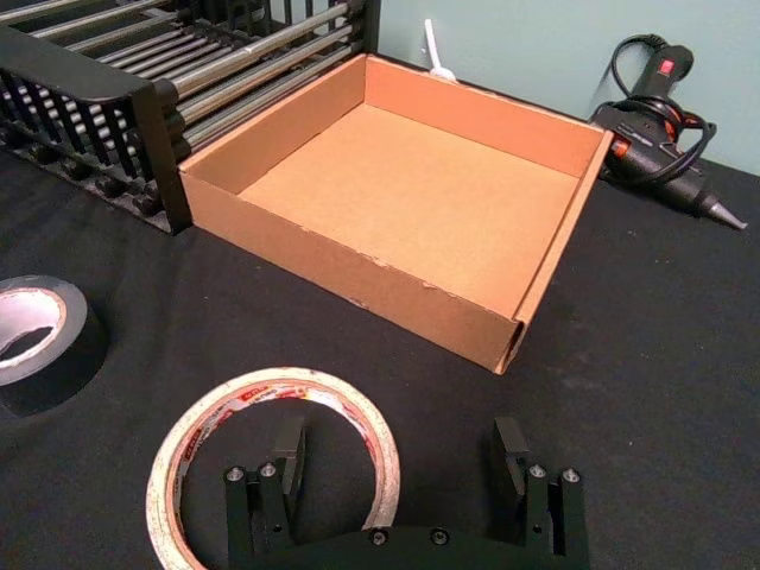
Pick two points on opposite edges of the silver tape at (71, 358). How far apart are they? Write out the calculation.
Physical span: about 5.8 cm
Edges: (54, 277), (54, 406)
Span in pixels = 406 - 277 = 129 px
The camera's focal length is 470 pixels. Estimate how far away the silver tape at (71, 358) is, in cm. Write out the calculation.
Depth = focal length * physical span / span in pixels = 470 * 5.8 / 129 = 21.1 cm
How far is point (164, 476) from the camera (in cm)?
17.0
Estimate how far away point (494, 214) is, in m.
0.304
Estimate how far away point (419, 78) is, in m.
0.357
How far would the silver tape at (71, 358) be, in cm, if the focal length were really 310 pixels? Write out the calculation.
Depth = focal length * physical span / span in pixels = 310 * 5.8 / 129 = 13.9 cm
